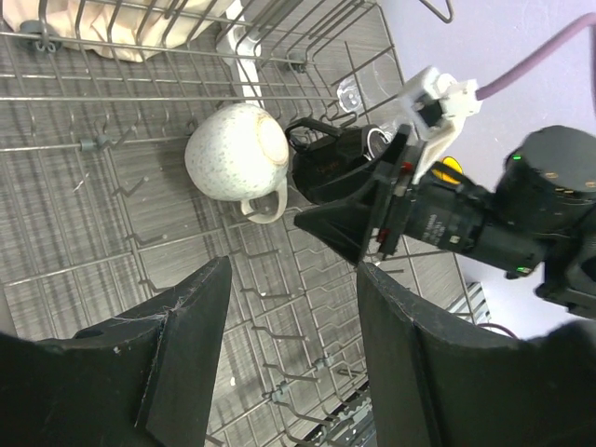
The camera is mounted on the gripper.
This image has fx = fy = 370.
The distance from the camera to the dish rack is 14.4 inches.
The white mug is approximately 4.0 inches in width.
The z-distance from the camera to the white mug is 13.1 inches.
